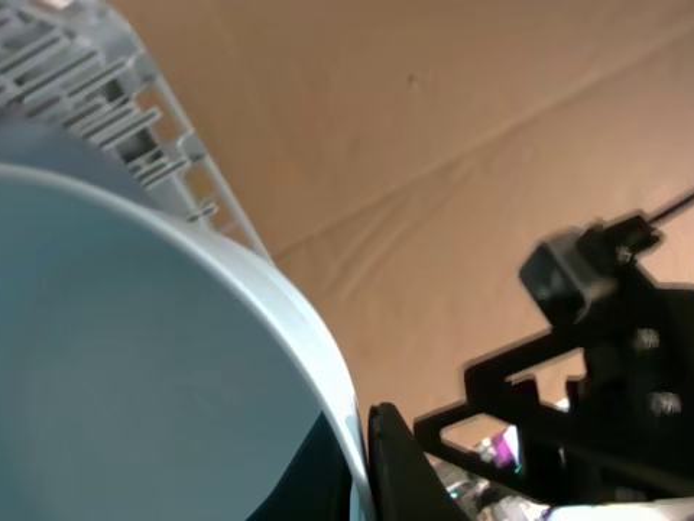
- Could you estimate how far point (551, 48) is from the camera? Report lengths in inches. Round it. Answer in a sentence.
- The range from the camera to point (551, 48) is 24 inches.
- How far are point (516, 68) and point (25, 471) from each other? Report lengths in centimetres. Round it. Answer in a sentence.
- The actual distance between point (516, 68) and point (25, 471) is close to 67 centimetres.
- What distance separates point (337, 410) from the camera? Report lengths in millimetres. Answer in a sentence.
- Point (337, 410) is at a depth of 76 millimetres.
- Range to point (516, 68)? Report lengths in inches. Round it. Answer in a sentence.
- From the viewpoint of this photo, point (516, 68) is 25 inches away.
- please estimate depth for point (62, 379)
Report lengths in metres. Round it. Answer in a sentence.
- In camera coordinates, point (62, 379) has a depth of 0.13 metres.
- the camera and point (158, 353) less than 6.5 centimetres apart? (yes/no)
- No
